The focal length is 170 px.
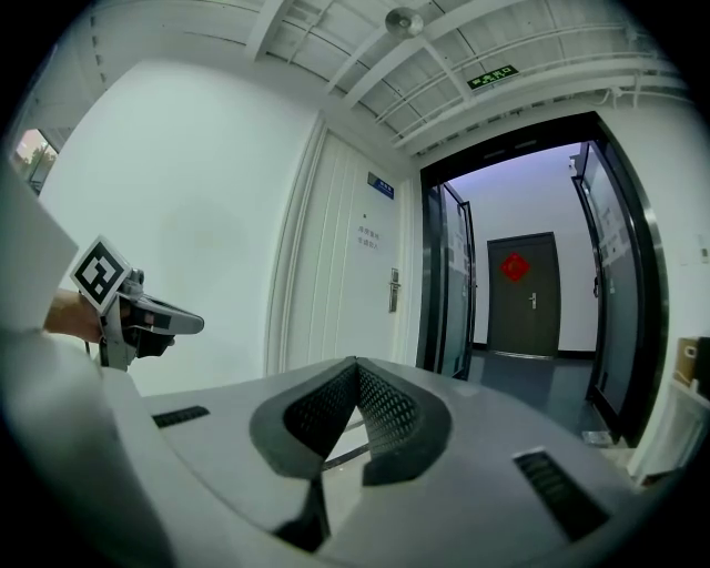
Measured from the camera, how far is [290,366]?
0.722 metres

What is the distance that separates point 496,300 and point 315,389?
399.1 centimetres

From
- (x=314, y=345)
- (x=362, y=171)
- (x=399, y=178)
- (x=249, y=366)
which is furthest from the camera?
(x=399, y=178)

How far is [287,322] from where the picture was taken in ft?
2.366

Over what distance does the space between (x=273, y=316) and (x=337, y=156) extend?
1.046 m

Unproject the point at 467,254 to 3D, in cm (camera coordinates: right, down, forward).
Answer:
(133.9, -31.4, 180.6)

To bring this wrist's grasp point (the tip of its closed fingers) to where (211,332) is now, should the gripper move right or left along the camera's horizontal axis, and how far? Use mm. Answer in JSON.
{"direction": "left", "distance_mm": 550}

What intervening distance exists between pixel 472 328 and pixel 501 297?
191.3 centimetres

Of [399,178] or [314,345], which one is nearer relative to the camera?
[314,345]

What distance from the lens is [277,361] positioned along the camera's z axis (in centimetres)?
66.6

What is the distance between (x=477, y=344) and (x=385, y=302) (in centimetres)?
319.5

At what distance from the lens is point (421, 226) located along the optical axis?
58.30 inches

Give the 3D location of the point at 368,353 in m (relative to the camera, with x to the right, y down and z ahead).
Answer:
(0.079, 0.477, 1.046)

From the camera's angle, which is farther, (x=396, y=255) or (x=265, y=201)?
(x=396, y=255)

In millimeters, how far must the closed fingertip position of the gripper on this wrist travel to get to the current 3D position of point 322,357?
835

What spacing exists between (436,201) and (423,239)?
50.9cm

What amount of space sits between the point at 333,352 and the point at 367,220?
0.861 m

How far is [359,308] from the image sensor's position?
102.3 cm

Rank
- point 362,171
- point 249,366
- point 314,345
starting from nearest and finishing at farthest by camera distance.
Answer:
point 249,366
point 314,345
point 362,171

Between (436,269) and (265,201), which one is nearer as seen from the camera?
(265,201)

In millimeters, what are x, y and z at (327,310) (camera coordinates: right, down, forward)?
(-155, 158, 880)

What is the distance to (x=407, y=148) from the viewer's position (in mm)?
1414

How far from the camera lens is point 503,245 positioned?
2.819 metres

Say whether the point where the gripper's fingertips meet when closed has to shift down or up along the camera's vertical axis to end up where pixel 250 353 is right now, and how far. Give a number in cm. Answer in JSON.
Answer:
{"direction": "down", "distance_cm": 24.8}

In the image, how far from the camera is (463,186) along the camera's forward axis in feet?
11.617

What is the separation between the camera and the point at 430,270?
1390 millimetres

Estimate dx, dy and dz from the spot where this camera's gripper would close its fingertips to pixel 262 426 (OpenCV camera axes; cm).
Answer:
(-2.5, -0.4, -6.5)
